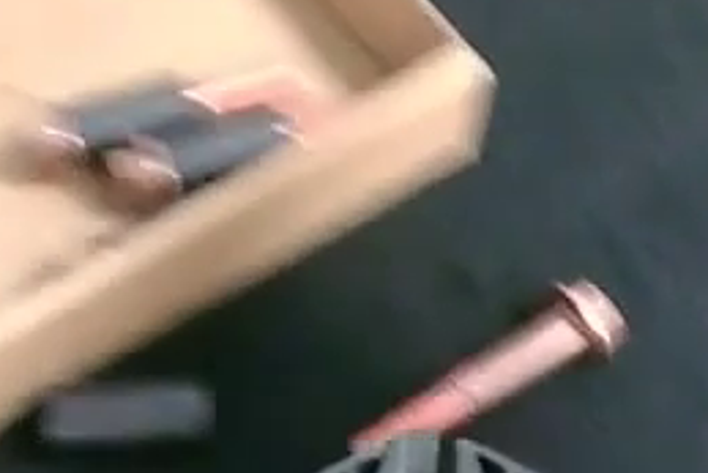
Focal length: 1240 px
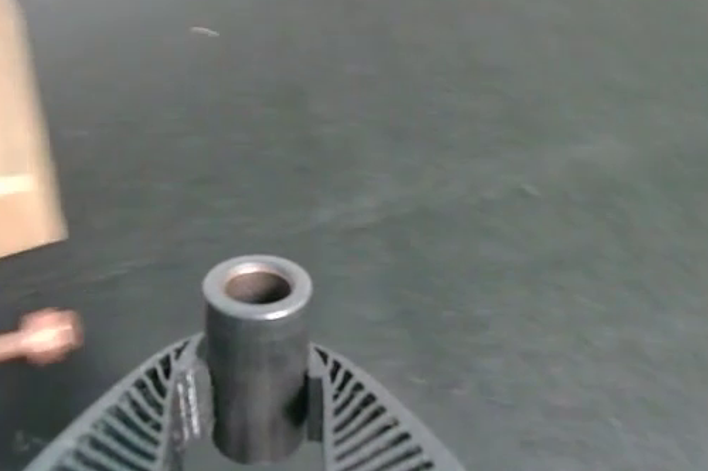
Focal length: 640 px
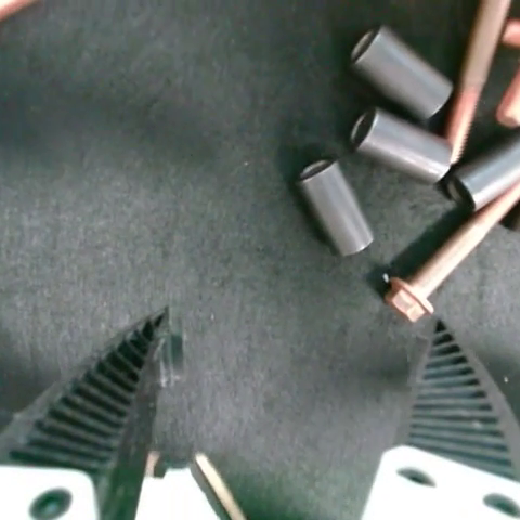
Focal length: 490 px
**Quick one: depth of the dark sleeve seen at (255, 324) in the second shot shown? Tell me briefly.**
Its depth is about 0.114m.

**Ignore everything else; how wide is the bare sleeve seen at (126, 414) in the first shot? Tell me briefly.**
Probably around 0.017m.

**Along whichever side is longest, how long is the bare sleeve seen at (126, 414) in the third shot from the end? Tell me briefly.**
close to 0.042m

